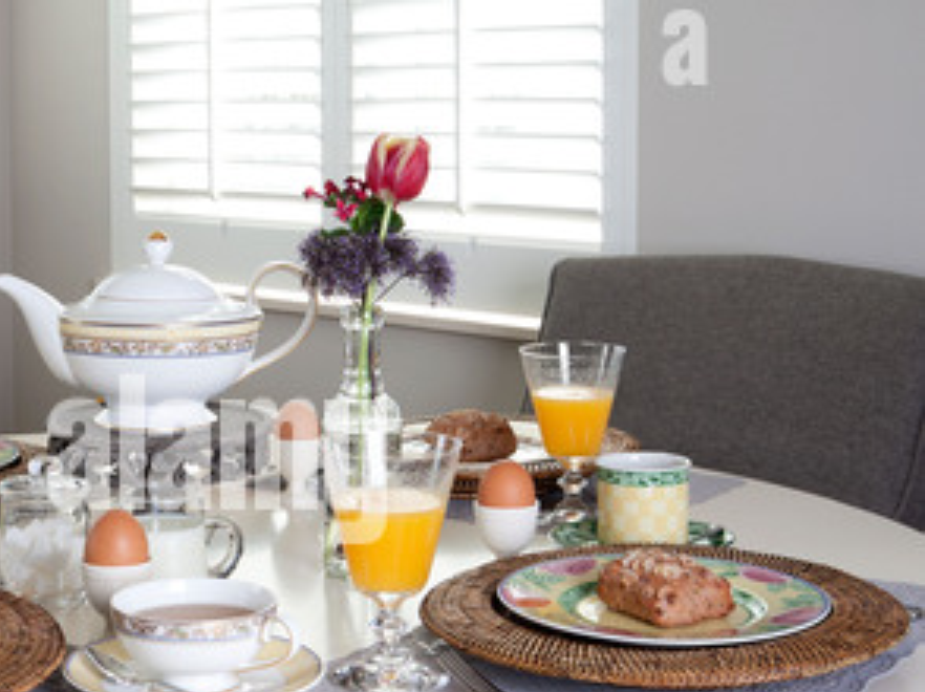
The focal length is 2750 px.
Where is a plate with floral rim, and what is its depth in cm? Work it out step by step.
Pixel: (596, 621)
Edge pixels: (498, 596), (829, 611)
Span in the image = √((829 − 498)² + (611 − 596)²) = 331 px
Real span ≈ 21.9 cm
Depth = focal length × real span / span in the image = 2750 × 21.9 / 331 = 181.9 cm
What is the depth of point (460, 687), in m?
1.726
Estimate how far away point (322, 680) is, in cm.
174.7
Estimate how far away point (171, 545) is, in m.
1.883
